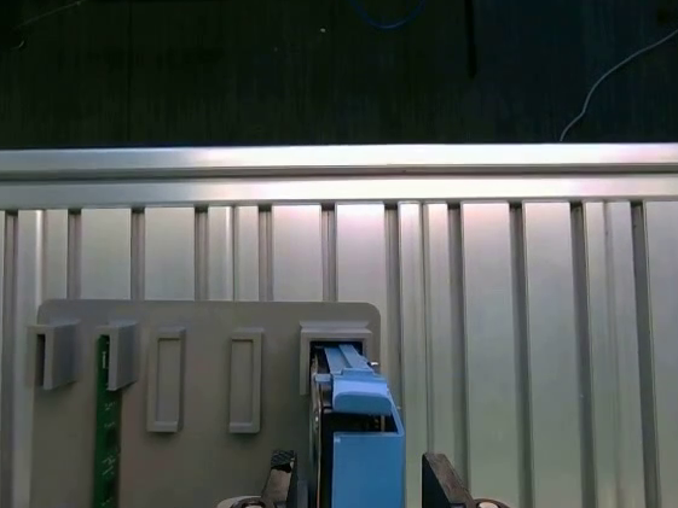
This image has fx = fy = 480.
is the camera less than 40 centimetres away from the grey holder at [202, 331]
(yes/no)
yes
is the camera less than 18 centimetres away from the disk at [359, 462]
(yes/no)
yes
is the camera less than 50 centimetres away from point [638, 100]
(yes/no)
no
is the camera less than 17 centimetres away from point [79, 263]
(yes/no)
no
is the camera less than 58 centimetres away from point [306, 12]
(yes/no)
no
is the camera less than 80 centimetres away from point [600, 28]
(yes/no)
no
